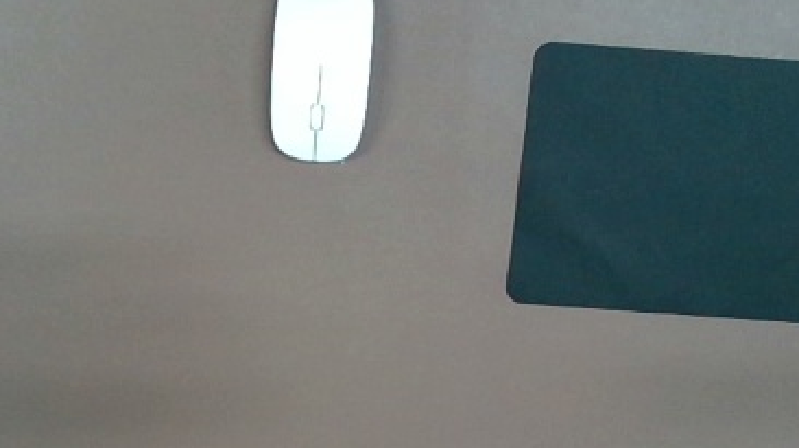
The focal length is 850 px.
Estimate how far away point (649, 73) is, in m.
0.514
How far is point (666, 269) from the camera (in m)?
0.544
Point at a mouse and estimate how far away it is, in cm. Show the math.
Pixel: (324, 64)
Edges: (272, 62), (373, 66)
Size in the image = sqrt((373 - 272)^2 + (66 - 62)^2) = 101 px
True size: about 6.0 cm
Depth = focal length * true size / size in the image = 850 * 6.0 / 101 = 50.5 cm
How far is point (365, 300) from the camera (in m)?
0.551
